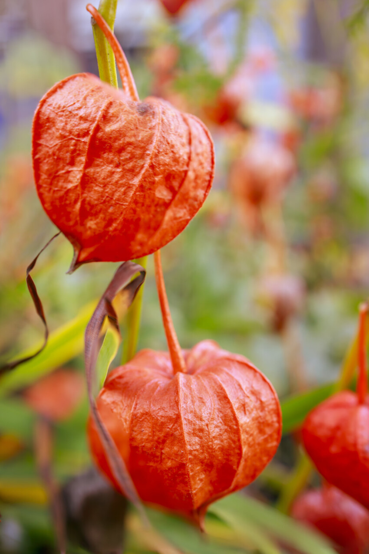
[request] need width of the orange physalis husk seen at column 188, row 421
A rough figure will do.
[reply] about 5 centimetres
[request] Let me know the length of the stem attached to husk seen at column 168, row 319. A rough figure will do.
[reply] about 3 centimetres
[request] how far the orange physalis husk seen at column 188, row 421 from the stem attached to husk seen at column 168, row 319
A rough figure will do.
[reply] about 3 centimetres
